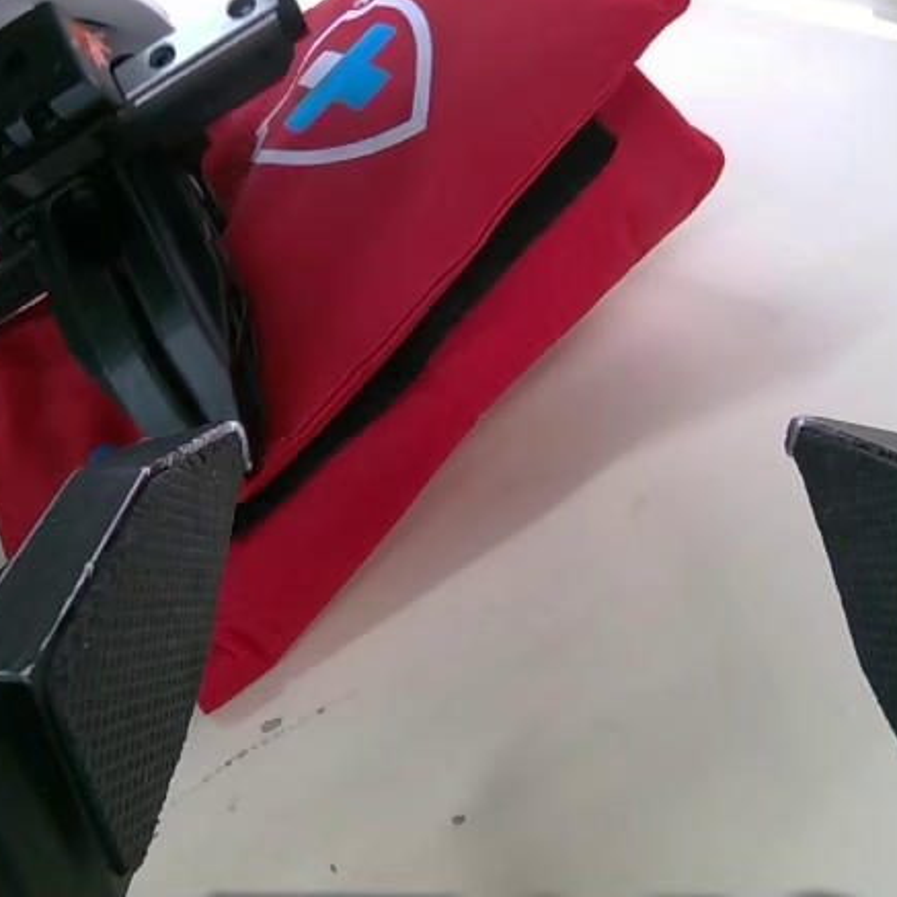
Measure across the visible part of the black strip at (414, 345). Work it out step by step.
Actual span ≈ 12.0 cm
Opposite edges: (245, 533), (609, 131)
Apparent span = √((609 - 245)² + (533 - 131)²) = 542 px
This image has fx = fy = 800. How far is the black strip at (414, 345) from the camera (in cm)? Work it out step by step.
Depth = focal length · actual span / apparent span = 800 · 12.0 / 542 = 17.7 cm
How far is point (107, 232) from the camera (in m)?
0.165
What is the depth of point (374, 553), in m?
0.171
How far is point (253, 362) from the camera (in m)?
0.165
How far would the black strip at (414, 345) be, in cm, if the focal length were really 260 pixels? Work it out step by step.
Depth = focal length · actual span / apparent span = 260 · 12.0 / 542 = 5.8 cm
